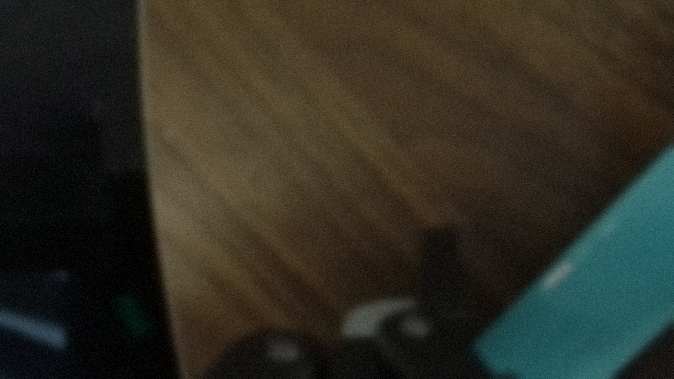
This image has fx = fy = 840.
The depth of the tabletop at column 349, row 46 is 17.8 centimetres.
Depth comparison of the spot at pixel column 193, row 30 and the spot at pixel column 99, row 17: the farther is the spot at pixel column 99, row 17.
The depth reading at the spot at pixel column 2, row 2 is 121.9 centimetres.
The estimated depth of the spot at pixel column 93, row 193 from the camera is 118.6 centimetres.
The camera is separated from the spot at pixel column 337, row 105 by 17.8 centimetres.
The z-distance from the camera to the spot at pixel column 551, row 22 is 17.4 centimetres.
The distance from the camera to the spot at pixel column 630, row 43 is 17.2 centimetres.
